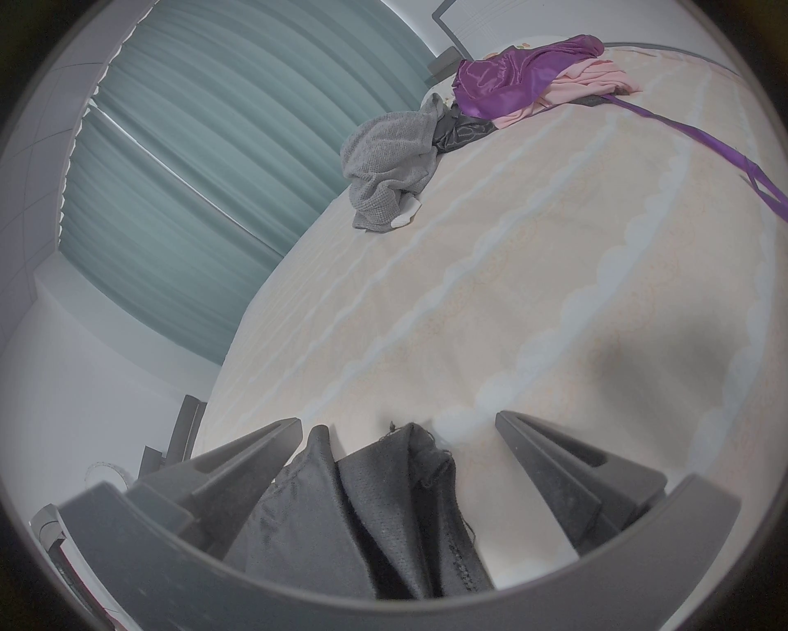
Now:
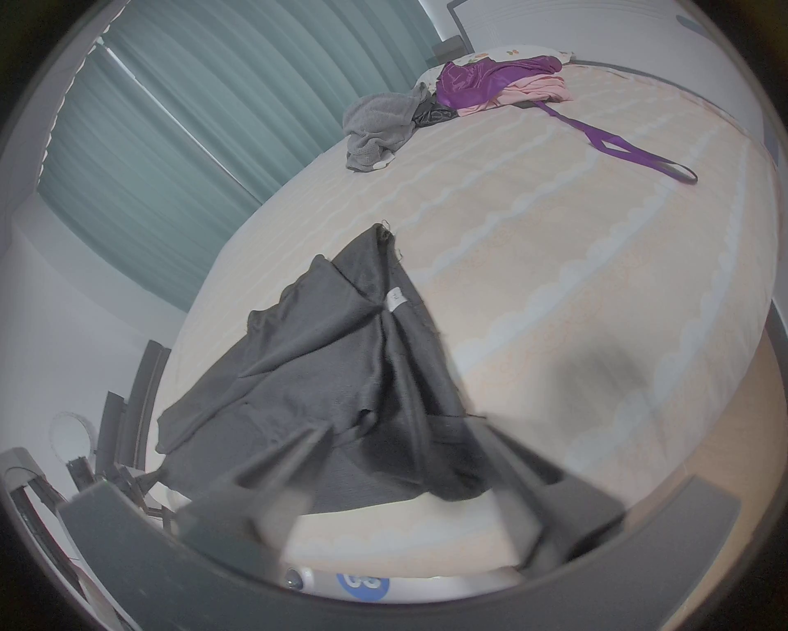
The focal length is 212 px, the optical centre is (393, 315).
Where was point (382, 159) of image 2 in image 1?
[402, 210]
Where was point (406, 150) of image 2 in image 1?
[435, 190]
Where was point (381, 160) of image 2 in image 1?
[402, 213]
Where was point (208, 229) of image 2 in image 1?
[233, 285]
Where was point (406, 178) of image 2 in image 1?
[456, 253]
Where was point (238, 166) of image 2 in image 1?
[253, 222]
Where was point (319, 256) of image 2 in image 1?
[319, 437]
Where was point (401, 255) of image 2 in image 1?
[484, 523]
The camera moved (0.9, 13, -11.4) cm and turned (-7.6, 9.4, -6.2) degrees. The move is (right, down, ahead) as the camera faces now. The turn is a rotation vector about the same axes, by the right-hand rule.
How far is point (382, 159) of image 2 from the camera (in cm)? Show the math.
Same point in image 1: (402, 210)
Lens distortion: too large to triangulate
Depth ≈ 33.5 cm
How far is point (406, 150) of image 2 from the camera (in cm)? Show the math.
Same point in image 1: (435, 190)
Lens distortion: too large to triangulate
Depth ≈ 33.5 cm
